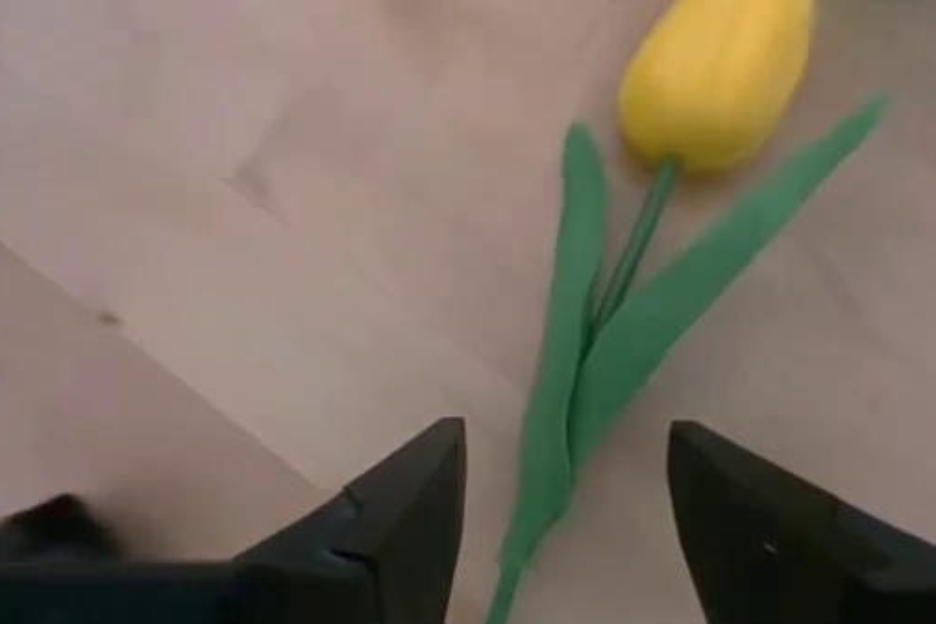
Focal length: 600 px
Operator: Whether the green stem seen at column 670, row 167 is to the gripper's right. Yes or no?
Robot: yes
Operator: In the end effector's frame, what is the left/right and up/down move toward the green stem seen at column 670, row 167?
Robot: 2.4cm right, then 4.4cm up
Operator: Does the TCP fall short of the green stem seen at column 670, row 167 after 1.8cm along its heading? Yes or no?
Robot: yes
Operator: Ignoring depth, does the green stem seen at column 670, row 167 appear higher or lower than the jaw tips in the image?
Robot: higher
